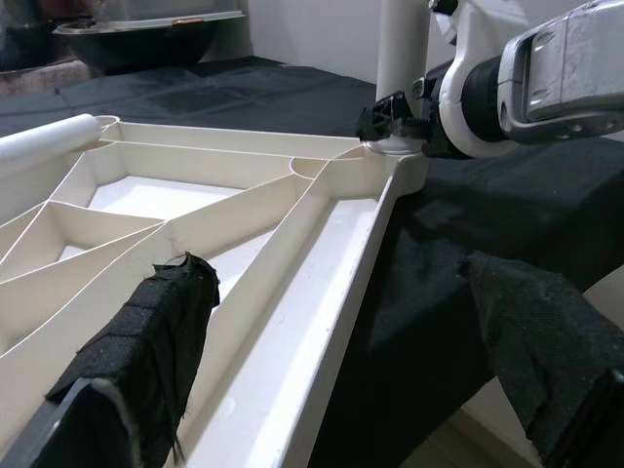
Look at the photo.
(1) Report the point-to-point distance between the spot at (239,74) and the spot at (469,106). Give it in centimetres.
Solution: Around 65.0 centimeters.
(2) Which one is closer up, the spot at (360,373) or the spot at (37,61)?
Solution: The spot at (360,373) is in front.
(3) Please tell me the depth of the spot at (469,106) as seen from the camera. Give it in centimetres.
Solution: Its depth is about 24.6 centimeters.
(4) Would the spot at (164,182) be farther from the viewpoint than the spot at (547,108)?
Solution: Yes
